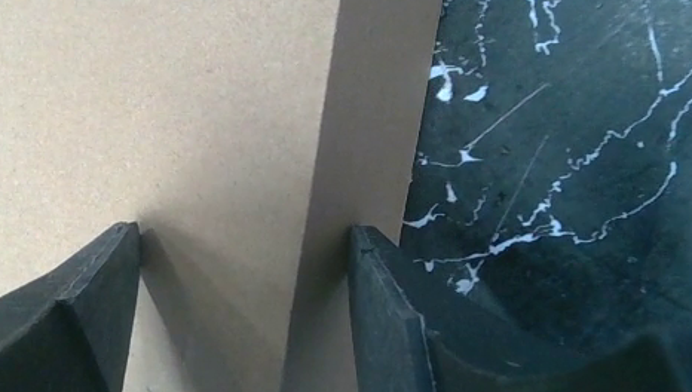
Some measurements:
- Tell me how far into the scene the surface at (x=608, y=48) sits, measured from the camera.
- 15.5 centimeters.
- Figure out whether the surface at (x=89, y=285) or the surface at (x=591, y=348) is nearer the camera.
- The surface at (x=89, y=285).
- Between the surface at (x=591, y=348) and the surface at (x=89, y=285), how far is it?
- 12.1 centimeters.
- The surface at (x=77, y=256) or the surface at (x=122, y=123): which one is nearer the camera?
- The surface at (x=77, y=256).
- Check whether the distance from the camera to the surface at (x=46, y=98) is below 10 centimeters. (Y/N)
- N.
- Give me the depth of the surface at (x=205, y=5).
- 13.1 centimeters.
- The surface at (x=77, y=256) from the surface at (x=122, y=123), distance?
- 4.2 centimeters.
